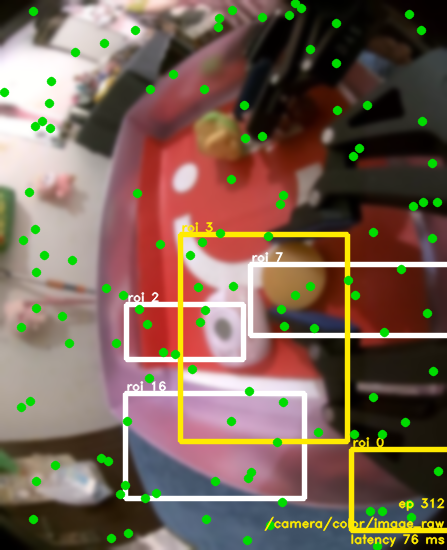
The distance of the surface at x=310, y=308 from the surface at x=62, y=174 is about 137.9 centimetres.
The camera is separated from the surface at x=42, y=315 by 73.6 centimetres.
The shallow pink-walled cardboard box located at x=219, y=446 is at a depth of 9.4 centimetres.
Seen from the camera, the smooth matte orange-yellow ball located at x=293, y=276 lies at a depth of 10.4 centimetres.
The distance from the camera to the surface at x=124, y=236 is 17.4 centimetres.
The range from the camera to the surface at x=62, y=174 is 87.8 centimetres.
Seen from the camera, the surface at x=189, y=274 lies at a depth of 17.7 centimetres.
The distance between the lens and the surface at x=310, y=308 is 11.5 centimetres.
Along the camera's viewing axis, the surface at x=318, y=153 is 11.6 centimetres out.
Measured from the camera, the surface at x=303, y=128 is 12.3 centimetres away.
